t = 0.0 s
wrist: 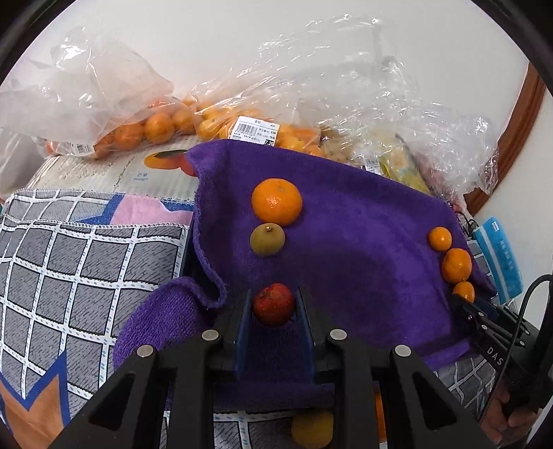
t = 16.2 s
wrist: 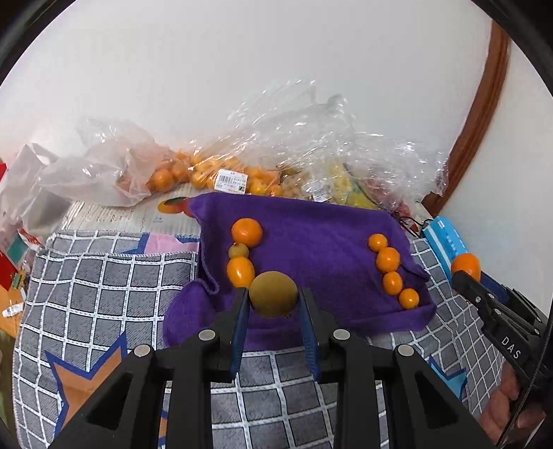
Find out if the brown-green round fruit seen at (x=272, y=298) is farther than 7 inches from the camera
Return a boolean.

false

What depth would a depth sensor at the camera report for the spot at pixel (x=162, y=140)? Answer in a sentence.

The estimated depth of the spot at pixel (x=162, y=140) from the camera is 14.3 inches.

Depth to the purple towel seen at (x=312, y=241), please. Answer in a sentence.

The distance between the lens and the purple towel seen at (x=312, y=241) is 12.9 inches.

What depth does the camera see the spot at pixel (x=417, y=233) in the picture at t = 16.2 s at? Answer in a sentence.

In camera coordinates, the spot at pixel (x=417, y=233) in the picture at t = 16.2 s has a depth of 16.5 inches.

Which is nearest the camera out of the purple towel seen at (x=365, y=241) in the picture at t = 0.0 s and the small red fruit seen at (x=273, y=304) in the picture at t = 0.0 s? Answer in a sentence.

Between the small red fruit seen at (x=273, y=304) in the picture at t = 0.0 s and the purple towel seen at (x=365, y=241) in the picture at t = 0.0 s, the nearer to the camera turns out to be the small red fruit.

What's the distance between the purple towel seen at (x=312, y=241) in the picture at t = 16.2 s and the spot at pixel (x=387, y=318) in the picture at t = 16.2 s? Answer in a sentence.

The spot at pixel (x=387, y=318) in the picture at t = 16.2 s lies at a distance from the purple towel seen at (x=312, y=241) in the picture at t = 16.2 s of about 6.3 inches.

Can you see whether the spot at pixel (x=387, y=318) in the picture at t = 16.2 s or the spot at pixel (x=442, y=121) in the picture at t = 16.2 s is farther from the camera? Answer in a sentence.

Looking at the spot at pixel (x=387, y=318) in the picture at t = 16.2 s and the spot at pixel (x=442, y=121) in the picture at t = 16.2 s, the one further back is the spot at pixel (x=442, y=121) in the picture at t = 16.2 s.

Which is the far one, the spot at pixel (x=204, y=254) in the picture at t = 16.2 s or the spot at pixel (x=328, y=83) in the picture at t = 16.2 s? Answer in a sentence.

Of the spot at pixel (x=204, y=254) in the picture at t = 16.2 s and the spot at pixel (x=328, y=83) in the picture at t = 16.2 s, the more distant from the viewpoint is the spot at pixel (x=328, y=83) in the picture at t = 16.2 s.

